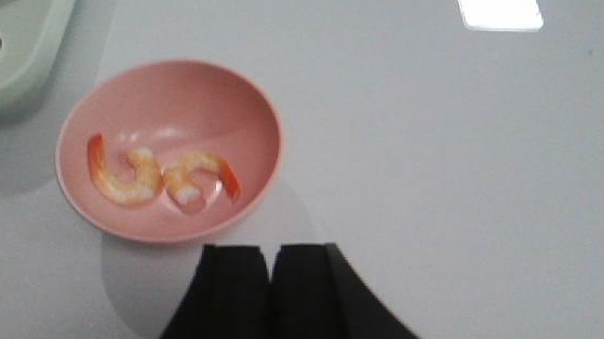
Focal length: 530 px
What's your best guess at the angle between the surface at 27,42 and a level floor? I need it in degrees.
2
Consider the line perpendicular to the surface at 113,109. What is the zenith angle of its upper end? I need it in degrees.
65
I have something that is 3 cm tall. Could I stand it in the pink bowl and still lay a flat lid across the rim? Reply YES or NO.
YES.
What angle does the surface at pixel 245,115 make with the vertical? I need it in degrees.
21
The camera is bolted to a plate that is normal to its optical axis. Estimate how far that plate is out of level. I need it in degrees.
32
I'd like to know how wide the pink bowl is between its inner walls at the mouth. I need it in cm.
13
